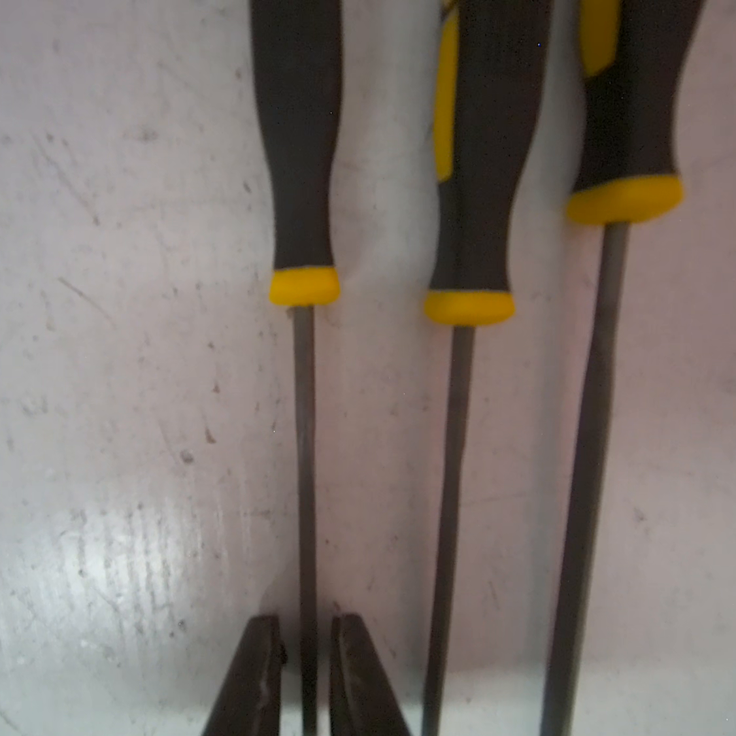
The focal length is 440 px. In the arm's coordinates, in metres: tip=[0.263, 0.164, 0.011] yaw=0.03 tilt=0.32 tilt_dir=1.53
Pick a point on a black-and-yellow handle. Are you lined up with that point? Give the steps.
Black-and-yellow handle: pixel (298, 50)
Where the gripper would land: (319, 634)
Offset right in the image ~ -0.004 m
Offset up in the image ~ 0.101 m
Image right, in the arm's axes = (cos(yaw), sin(yaw)) = (cos(0.03), sin(0.03)) = (1.000, 0.030)
Image up, in the arm's axes = (-sin(yaw), cos(yaw)) = (-0.030, 1.000)
Move = offset right * image right + offset up * image up = -0.004 * (1.000, 0.030) + 0.101 * (-0.030, 1.000) = (-0.007, 0.101) m
New position = tip + move = (0.263, 0.164) + (-0.007, 0.101) = (0.256, 0.265) m
Distance to move = sqrt((-0.007)**2 + 0.101**2) = 0.101 m
Lined up (within 0.02 m)? 0.101 >= 0.02, so no
